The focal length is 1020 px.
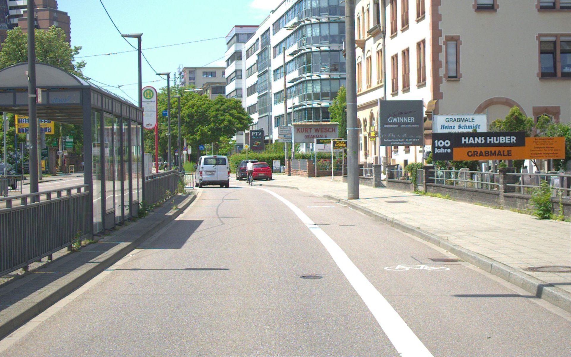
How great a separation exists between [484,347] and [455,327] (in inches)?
38.3

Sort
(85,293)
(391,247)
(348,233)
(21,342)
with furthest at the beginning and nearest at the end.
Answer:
(348,233)
(391,247)
(85,293)
(21,342)

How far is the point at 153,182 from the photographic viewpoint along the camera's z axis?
25359 mm

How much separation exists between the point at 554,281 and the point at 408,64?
46705mm

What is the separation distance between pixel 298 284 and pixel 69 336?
13.9 ft

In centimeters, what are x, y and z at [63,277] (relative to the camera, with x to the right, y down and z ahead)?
(-262, 121, 1212)

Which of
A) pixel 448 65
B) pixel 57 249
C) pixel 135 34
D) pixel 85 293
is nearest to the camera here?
pixel 85 293

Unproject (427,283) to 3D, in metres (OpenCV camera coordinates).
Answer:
(1.76, 1.32, 12.52)

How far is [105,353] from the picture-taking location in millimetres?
7941

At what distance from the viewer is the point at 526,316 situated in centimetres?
988

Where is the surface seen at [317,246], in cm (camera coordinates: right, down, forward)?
(58, 122, 1747)

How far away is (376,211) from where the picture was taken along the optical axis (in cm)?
2835

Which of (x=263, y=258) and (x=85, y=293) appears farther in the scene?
(x=263, y=258)

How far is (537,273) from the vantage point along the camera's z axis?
12357mm

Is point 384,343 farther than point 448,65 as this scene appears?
No

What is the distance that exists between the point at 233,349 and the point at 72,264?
5.93m

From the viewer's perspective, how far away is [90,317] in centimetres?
960

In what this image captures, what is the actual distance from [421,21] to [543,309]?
44669mm

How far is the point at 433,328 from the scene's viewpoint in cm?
916

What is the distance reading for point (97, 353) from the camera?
26.1 feet

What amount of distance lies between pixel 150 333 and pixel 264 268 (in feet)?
17.3

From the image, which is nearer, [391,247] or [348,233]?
[391,247]

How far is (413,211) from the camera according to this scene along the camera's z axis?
26.1 meters
